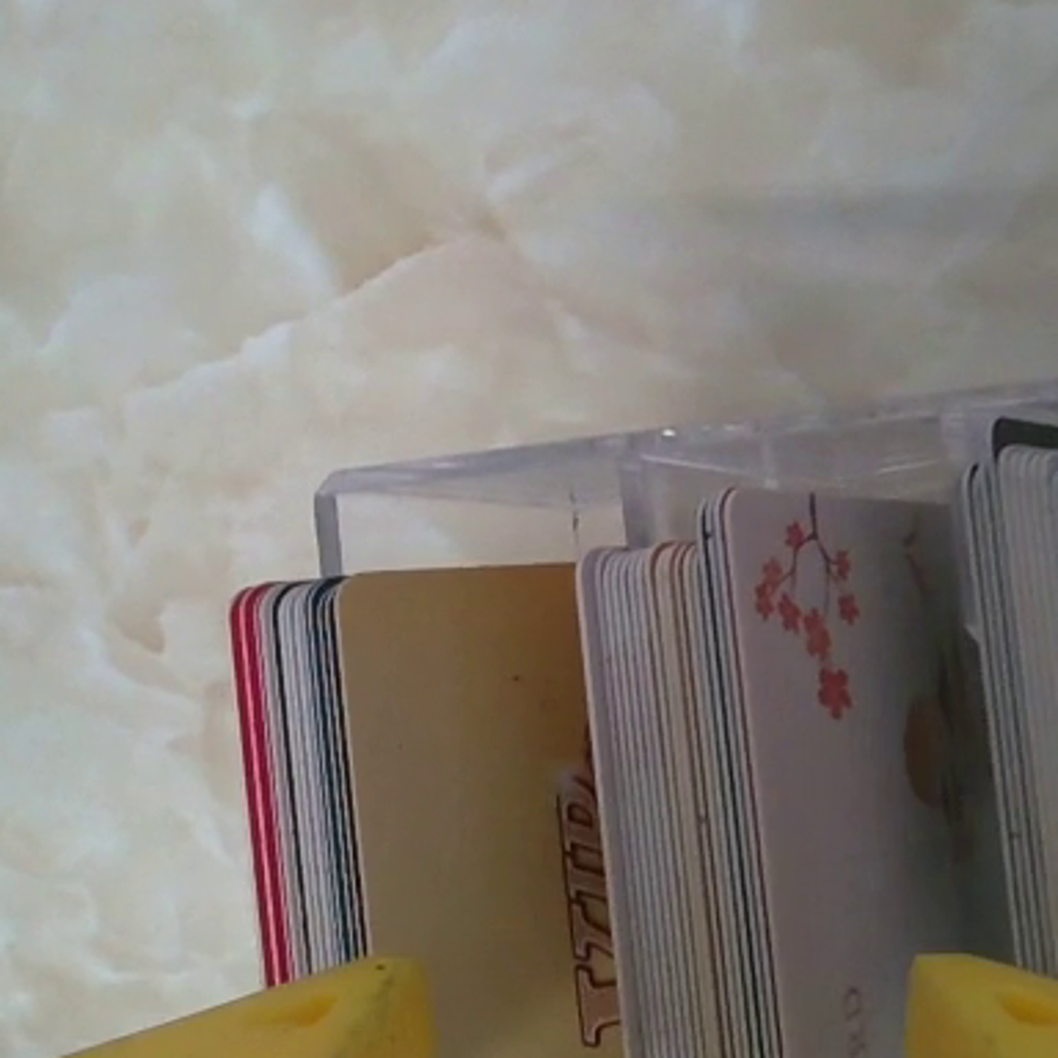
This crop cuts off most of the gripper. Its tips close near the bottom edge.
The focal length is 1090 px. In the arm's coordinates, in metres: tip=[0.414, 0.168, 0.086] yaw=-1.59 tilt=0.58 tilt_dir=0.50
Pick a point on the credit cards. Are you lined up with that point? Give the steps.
Credit cards: pixel (662, 836)
Spot straight below the gripper: (683, 992)
Gap right in the image ≈ -0.002 m
Gap up in the image ≈ 0.014 m
Image right, in the arm's axes = (cos(yaw), sin(yaw)) = (cos(-1.59), sin(-1.59)) = (-0.019, -1.000)
Image up, in the arm's axes = (-sin(yaw), cos(yaw)) = (1.000, -0.019)
Move = gap right × image right + gap up × image up = -0.002 × (-0.019, -1.000) + 0.014 × (1.000, -0.019) = (0.014, 0.002) m
Goal = tip + move = (0.414, 0.168) + (0.014, 0.002) = (0.428, 0.170) m
Distance to move = √(0.014² + 0.002²) = 0.014 m
Lined up (within 0.02 m)? 0.014 < 0.02, so yes
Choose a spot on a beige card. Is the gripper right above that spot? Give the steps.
Beige card: pixel (453, 811)
Spot straight below the gripper: (683, 992)
Gap right in the image ≈ -0.024 m
Gap up in the image ≈ 0.015 m
Image right, in the arm's axes = (cos(yaw), sin(yaw)) = (cos(-1.59), sin(-1.59)) = (-0.019, -1.000)
Image up, in the arm's axes = (-sin(yaw), cos(yaw)) = (1.000, -0.019)
Move = gap right × image right + gap up × image up = -0.024 × (-0.019, -1.000) + 0.015 × (1.000, -0.019) = (0.015, 0.024) m
Goal = tip + move = (0.414, 0.168) + (0.015, 0.024) = (0.429, 0.192) m
Distance to move = √(0.015² + 0.024²) = 0.028 m
Lined up (within 0.02 m)? 0.028 ≥ 0.02, so no
